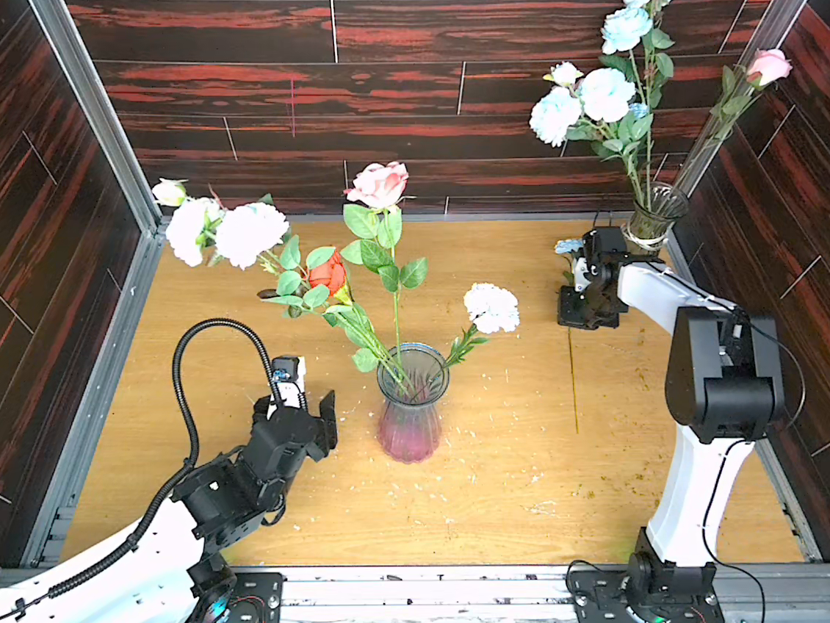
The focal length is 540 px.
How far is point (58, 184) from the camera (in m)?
0.92
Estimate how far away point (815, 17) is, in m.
0.84
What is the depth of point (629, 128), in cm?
80.4
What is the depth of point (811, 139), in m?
0.84
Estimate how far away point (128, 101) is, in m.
1.01
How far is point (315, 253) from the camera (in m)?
0.63
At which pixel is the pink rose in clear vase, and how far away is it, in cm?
(764, 66), 86.4 cm
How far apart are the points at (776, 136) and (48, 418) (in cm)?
131.4
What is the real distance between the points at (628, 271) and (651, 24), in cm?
39.3
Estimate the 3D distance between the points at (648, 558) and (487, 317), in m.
0.36
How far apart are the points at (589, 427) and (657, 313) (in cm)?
33.3
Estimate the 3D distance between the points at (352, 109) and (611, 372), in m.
0.68
